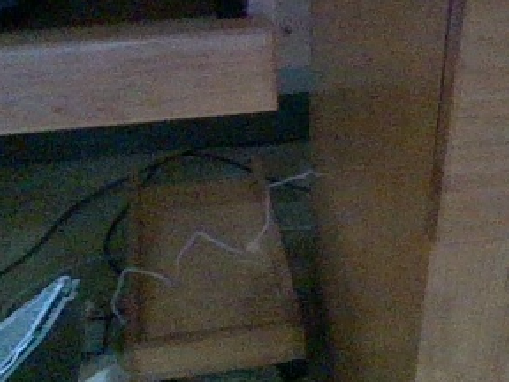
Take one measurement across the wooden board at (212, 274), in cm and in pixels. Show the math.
Actual size ~ 24.5 cm
Endpoints: (129, 286), (287, 265)
Apparent size = sqrt((287 - 129)**2 + (286 - 265)**2) = 159 px
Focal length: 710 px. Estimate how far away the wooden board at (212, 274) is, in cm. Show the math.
Depth = focal length * actual size / apparent size = 710 * 24.5 / 159 = 109.4 cm
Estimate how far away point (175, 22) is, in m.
0.35
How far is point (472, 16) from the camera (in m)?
0.36
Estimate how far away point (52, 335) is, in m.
0.09
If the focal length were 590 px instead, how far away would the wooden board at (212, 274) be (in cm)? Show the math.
Depth = focal length * actual size / apparent size = 590 * 24.5 / 159 = 90.9 cm
